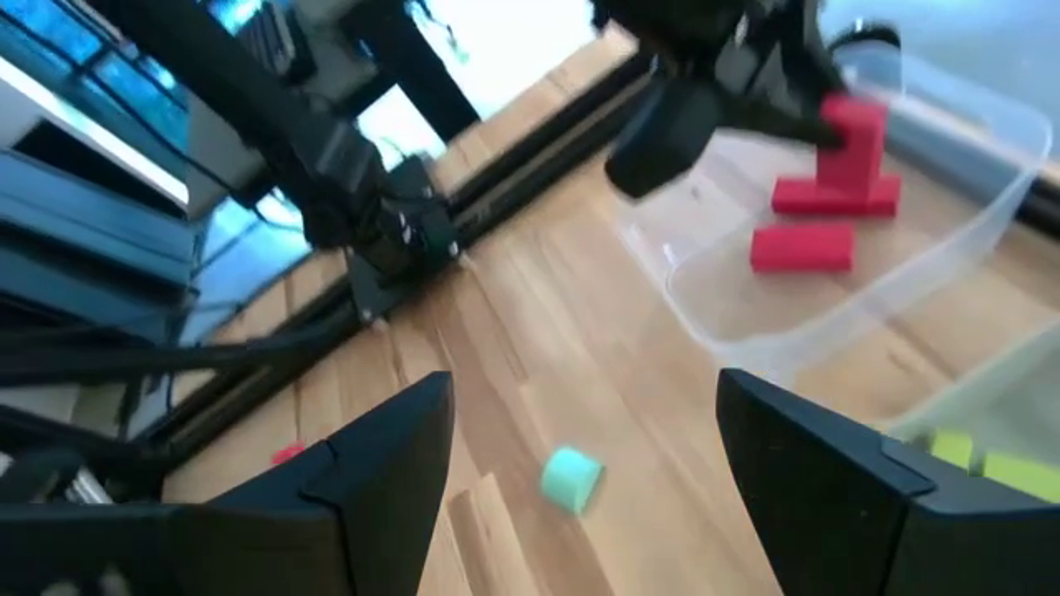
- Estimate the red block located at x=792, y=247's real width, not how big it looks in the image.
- 3.2 centimetres
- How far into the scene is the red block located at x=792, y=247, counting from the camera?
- 35.4 centimetres
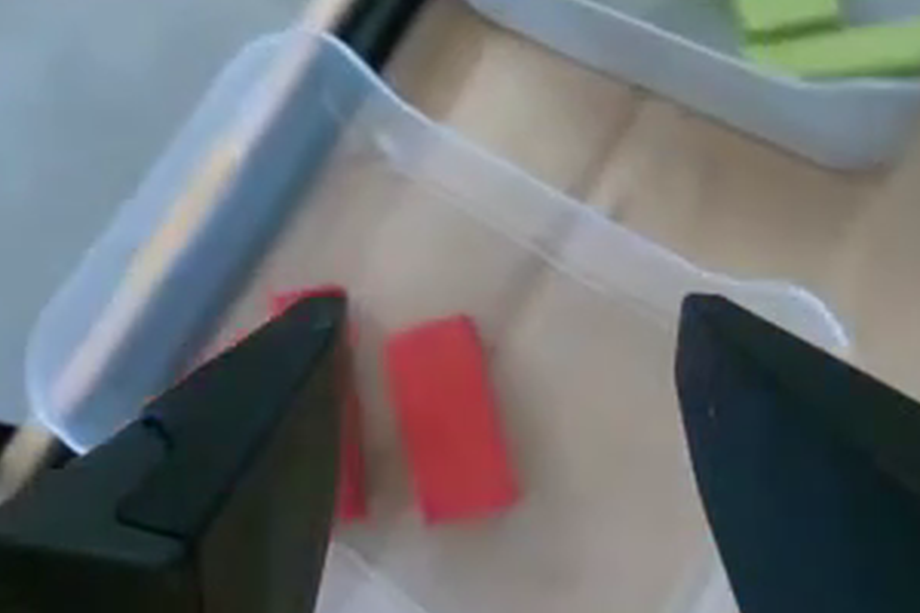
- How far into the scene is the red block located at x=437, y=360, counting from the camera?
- 32.0 centimetres
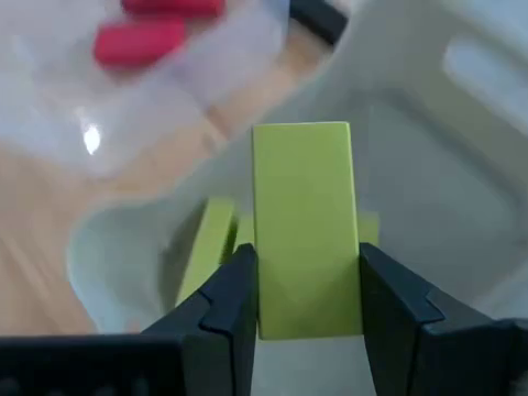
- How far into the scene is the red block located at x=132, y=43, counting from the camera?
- 24.9 centimetres
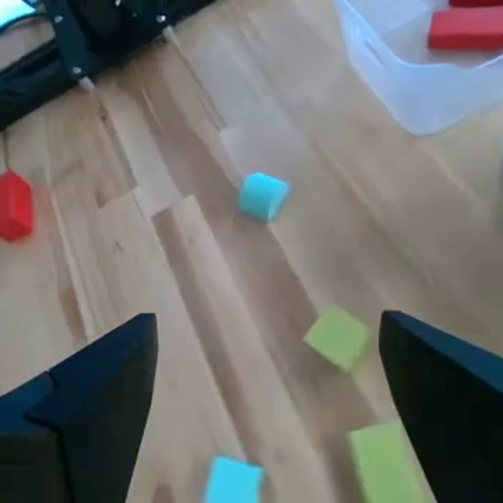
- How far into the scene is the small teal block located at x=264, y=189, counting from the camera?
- 36.7 centimetres
